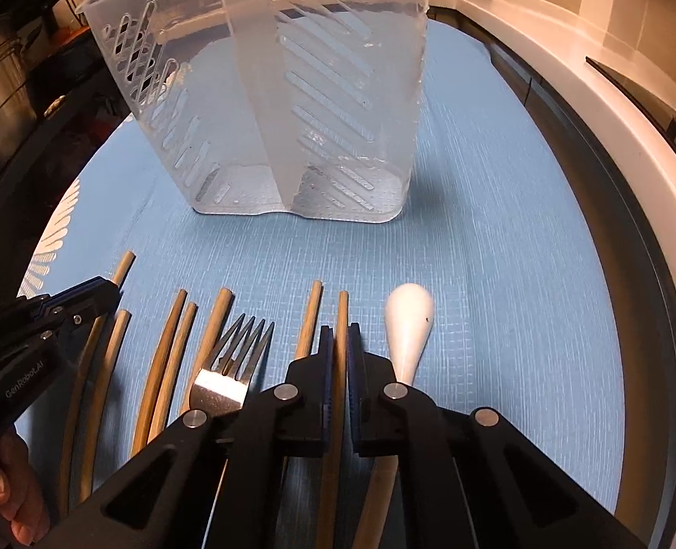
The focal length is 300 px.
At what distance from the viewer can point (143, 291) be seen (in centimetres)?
14.8

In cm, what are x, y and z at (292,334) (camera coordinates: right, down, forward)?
(-2.1, 2.7, 13.1)

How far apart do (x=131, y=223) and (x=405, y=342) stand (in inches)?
7.93

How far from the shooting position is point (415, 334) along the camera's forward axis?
119mm

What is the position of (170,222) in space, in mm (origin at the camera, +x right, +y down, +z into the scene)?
(-112, -34, 172)

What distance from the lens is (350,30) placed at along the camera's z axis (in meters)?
0.069

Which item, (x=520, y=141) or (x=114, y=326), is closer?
(x=114, y=326)

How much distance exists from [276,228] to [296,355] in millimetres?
73

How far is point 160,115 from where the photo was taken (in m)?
0.106

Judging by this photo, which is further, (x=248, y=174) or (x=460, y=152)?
(x=460, y=152)

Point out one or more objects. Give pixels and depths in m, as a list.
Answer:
- white spoon (409, 324): 0.121 m
- fork (233, 357): 0.125 m

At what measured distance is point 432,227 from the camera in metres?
0.153

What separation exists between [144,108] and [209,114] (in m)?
0.036

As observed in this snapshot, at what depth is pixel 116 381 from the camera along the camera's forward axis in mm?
122

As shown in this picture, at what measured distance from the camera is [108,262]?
162 millimetres

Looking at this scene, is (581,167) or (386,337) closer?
(386,337)

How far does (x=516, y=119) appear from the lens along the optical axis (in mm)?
205

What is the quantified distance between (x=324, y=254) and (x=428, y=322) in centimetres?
6.2
